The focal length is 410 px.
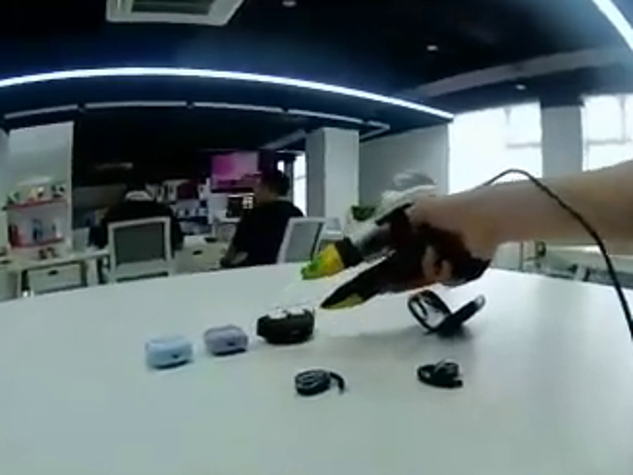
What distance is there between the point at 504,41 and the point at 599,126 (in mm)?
1720

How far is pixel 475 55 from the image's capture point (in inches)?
153.97

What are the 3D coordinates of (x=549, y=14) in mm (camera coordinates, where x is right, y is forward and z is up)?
(1932, 2805, 2110)

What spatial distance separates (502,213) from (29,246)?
3.97 meters

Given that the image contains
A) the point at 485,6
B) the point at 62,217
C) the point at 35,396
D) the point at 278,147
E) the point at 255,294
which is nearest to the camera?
the point at 35,396

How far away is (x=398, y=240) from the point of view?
1.367ft

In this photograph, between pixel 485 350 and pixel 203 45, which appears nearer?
pixel 485 350

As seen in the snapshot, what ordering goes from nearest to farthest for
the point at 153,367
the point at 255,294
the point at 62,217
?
the point at 153,367 → the point at 255,294 → the point at 62,217

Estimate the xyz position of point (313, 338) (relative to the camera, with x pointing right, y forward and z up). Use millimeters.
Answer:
(-4, 478, -121)

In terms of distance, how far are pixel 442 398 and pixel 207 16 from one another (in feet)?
9.95

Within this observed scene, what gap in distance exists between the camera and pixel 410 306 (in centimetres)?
50.1

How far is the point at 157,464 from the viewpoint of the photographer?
0.21 meters

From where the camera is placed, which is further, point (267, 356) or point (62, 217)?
point (62, 217)

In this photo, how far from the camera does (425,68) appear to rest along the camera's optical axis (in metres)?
4.43

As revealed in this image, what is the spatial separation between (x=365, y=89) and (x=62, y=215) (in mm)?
3771

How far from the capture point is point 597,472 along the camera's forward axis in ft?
0.54

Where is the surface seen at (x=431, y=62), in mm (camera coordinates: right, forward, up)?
(1226, 4229, 2043)

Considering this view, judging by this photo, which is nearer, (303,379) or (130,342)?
(303,379)

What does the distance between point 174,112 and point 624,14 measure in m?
5.40

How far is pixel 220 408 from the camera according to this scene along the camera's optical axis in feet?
0.97

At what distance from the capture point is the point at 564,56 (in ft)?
11.49

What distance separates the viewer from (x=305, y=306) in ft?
2.18

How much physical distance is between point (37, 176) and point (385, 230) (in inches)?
160.50
